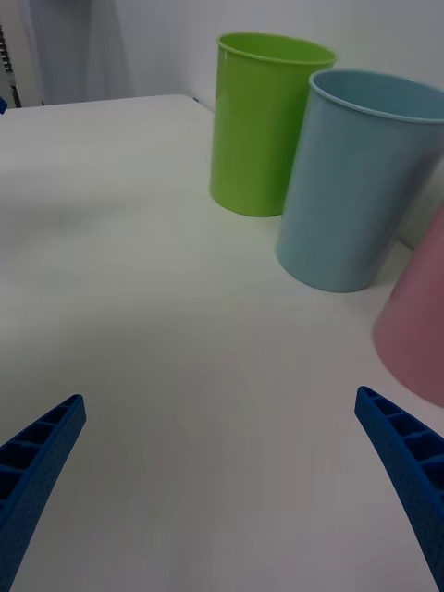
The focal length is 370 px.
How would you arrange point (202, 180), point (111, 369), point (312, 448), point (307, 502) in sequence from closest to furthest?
point (307, 502) < point (312, 448) < point (111, 369) < point (202, 180)

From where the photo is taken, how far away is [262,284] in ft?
1.56

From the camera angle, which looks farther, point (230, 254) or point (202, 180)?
point (202, 180)

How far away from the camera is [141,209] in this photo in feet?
1.87

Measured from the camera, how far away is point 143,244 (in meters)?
0.51

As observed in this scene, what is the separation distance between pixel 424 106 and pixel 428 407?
339 millimetres

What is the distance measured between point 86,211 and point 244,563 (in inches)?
19.34

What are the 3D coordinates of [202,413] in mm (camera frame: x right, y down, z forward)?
(-15, 107, 342)

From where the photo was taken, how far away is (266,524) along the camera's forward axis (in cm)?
28.1

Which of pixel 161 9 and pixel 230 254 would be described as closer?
pixel 230 254

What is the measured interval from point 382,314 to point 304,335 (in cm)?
9.1

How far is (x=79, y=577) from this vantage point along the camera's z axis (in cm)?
24.8

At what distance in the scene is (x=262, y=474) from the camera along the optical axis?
1.008ft

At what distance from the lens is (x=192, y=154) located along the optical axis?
0.73 metres

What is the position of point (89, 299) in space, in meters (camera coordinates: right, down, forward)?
(-0.152, 0.000, 0.429)

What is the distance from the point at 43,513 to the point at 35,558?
2.8 centimetres

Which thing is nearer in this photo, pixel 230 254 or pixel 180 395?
pixel 180 395

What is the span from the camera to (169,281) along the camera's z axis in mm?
462

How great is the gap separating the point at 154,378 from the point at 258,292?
17.5 cm

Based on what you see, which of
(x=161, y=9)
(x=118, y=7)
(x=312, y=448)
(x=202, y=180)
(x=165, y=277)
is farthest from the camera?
(x=118, y=7)

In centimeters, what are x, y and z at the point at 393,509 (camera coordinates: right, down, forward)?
(14.5, 17.4, 29.6)

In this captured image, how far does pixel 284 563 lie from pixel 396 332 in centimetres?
23.6

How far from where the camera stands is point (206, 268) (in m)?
0.49
